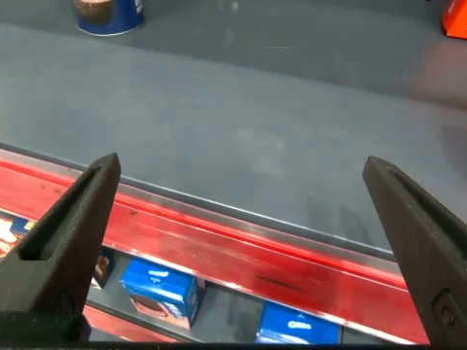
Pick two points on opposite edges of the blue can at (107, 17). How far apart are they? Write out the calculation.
True span ~ 5.6 cm
Endpoints: (77, 17), (143, 17)
Span in pixels = 143 - 77 = 66 px
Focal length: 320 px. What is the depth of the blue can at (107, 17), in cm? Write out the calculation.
Depth = focal length * true span / span in pixels = 320 * 5.6 / 66 = 27.2 cm
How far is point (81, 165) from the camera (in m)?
0.187
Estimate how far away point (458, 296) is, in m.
0.073
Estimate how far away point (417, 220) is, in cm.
8.9
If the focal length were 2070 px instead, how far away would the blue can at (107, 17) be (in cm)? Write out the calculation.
Depth = focal length * true span / span in pixels = 2070 * 5.6 / 66 = 175.6 cm
